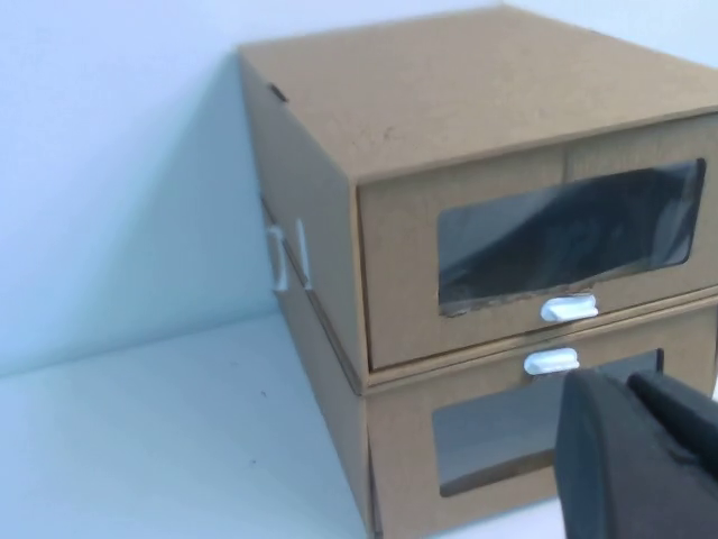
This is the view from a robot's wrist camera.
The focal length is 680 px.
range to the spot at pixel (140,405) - 26.3 inches
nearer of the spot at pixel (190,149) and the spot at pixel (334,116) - the spot at pixel (334,116)
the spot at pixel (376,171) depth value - 14.5 inches
